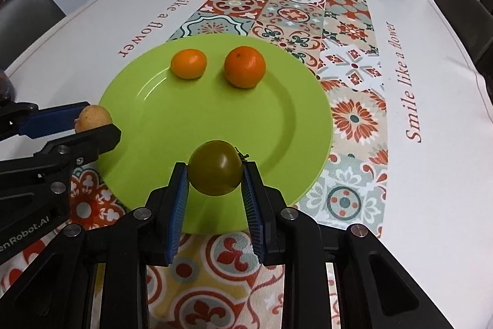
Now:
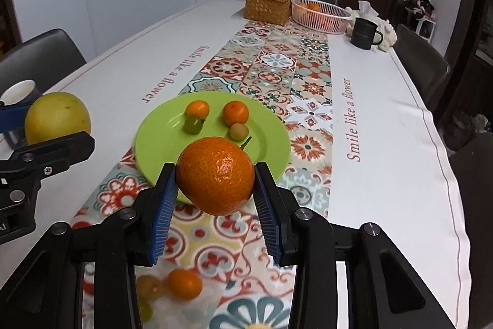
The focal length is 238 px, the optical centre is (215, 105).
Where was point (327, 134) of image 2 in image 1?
[378, 97]
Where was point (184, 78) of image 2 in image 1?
[176, 20]
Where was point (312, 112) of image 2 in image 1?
[354, 64]
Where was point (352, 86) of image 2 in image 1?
[397, 33]
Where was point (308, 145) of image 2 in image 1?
[354, 116]
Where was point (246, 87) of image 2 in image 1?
[261, 27]
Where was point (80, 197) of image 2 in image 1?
hidden
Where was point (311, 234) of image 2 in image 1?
on the gripper
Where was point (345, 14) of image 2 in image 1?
out of view
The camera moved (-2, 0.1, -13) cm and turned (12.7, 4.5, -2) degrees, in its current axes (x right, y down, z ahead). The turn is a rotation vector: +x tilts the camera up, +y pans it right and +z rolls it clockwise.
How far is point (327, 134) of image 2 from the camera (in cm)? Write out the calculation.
Match in image 1: (378, 97)
Lens distortion: too large to triangulate
Depth ~ 36.6 cm
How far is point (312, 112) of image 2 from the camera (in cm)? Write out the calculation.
Match in image 1: (354, 64)
Lens distortion: too large to triangulate
Depth ~ 41.0 cm
